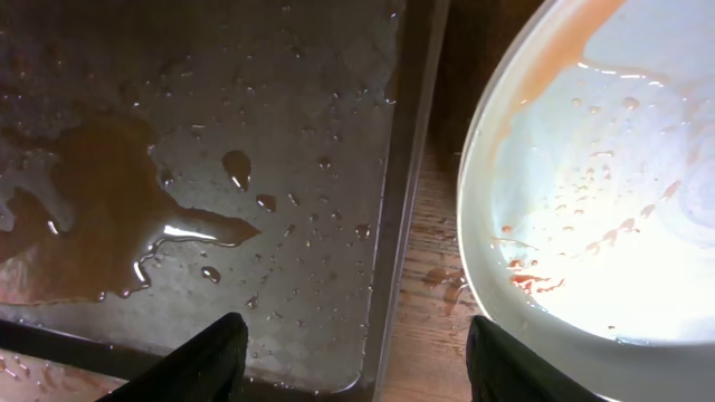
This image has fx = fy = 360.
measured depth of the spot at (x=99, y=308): 24 centimeters
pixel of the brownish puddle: (x=101, y=212)
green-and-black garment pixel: no green-and-black garment in this image
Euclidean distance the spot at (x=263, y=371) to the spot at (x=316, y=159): 16 centimeters
